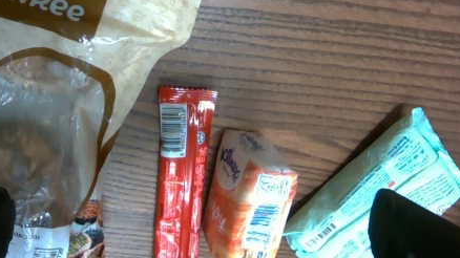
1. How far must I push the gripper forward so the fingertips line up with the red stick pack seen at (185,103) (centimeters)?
~10 cm
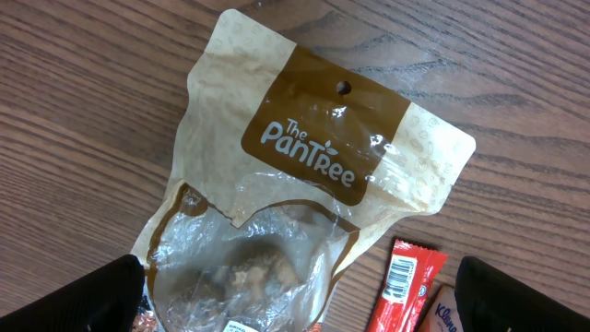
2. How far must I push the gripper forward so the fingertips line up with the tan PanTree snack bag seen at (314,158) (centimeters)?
~7 cm
